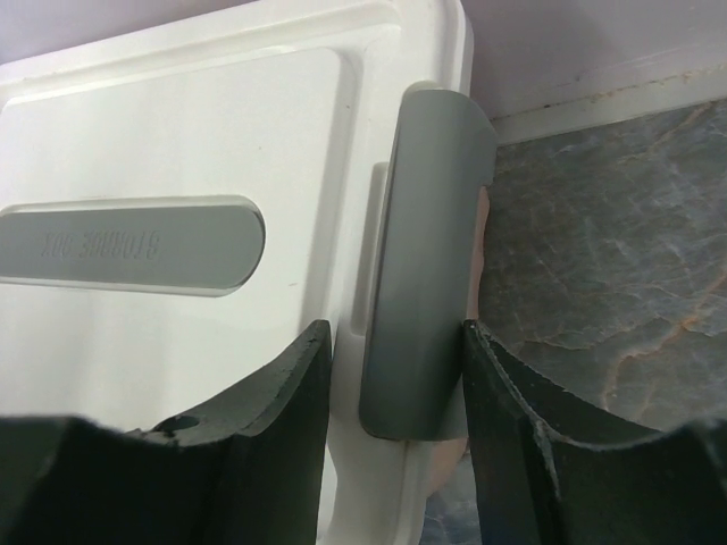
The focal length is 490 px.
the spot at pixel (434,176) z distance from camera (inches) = 6
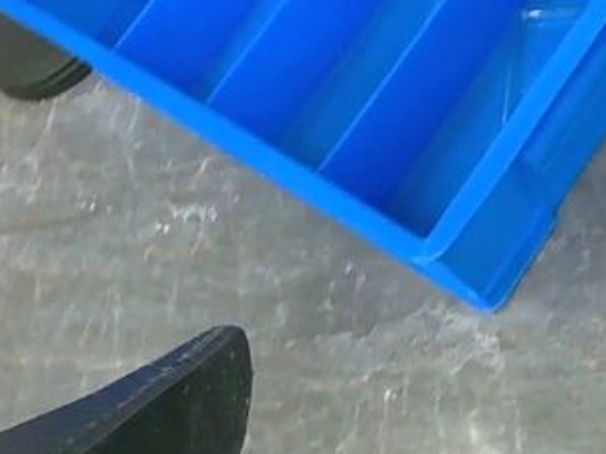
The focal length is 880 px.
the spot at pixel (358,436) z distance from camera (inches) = 16
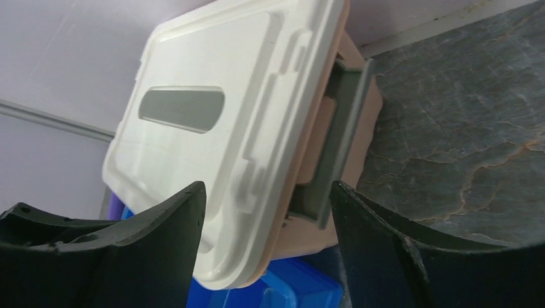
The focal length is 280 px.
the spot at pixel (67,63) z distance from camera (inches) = 19
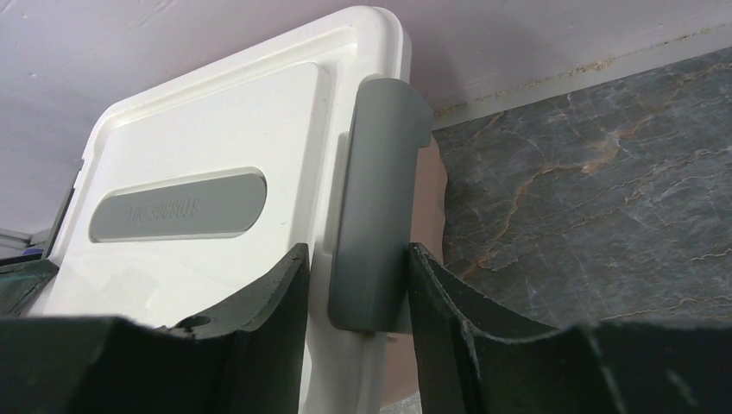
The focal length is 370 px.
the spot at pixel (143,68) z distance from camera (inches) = 12
